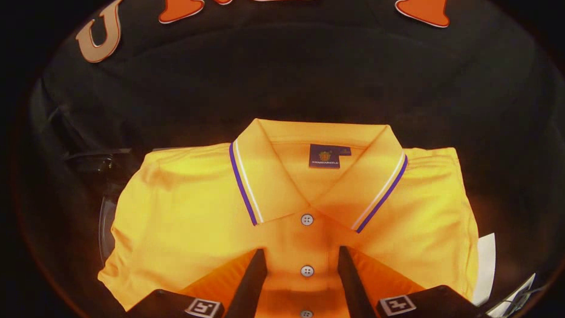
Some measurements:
dist point (348, 49) to point (217, 75)?
Options: 202 mm | 346 mm
346 mm
Note to self: check how much farther point (449, 103) is from the camera than point (172, 55).
Options: 585 mm | 61 mm | 276 mm | 130 mm
61 mm
Need the closer of point (348, 49) and point (234, 76) to the camera.
Options: point (348, 49) | point (234, 76)
point (348, 49)
How far away from the viewer does point (217, 75) sit?
Options: 484 mm | 711 mm
484 mm
From point (234, 76), how far is point (140, 158)?
Options: 3077 mm | 6194 mm | 759 mm | 1528 mm
759 mm
which one is more distant point (257, 74) or point (140, 158)
Options: point (257, 74) | point (140, 158)
point (140, 158)
